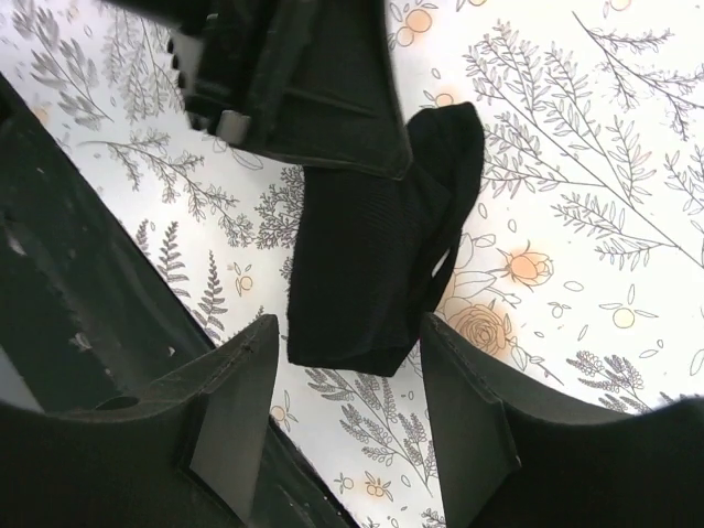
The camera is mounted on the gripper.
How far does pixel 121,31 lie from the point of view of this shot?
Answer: 25.6 cm.
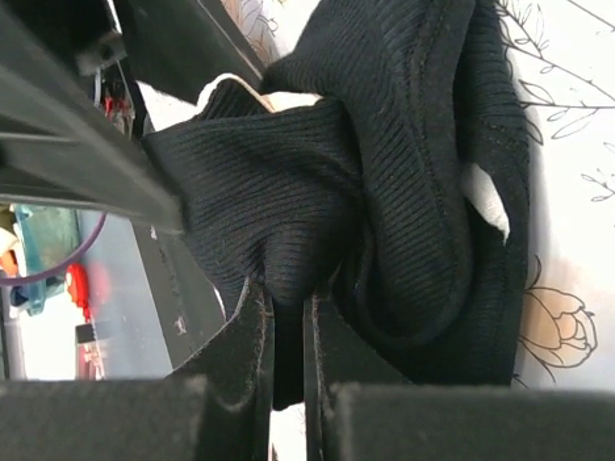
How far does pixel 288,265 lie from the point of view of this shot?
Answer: 12.5 cm.
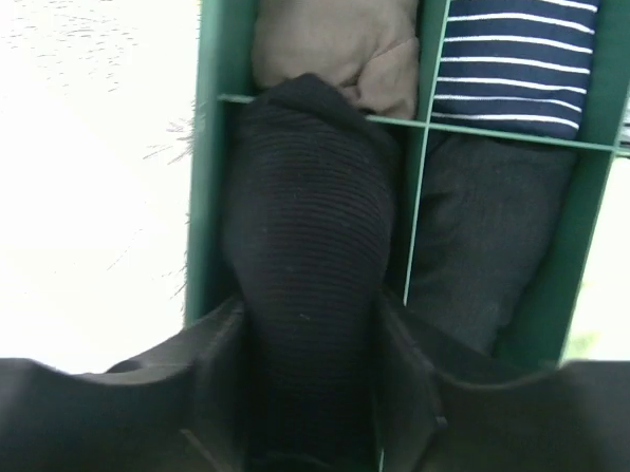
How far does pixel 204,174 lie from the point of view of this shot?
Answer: 10.6 cm.
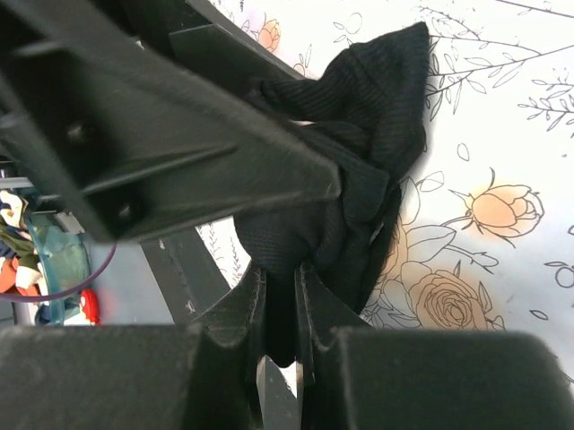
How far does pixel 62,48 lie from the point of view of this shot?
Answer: 8.9 cm.
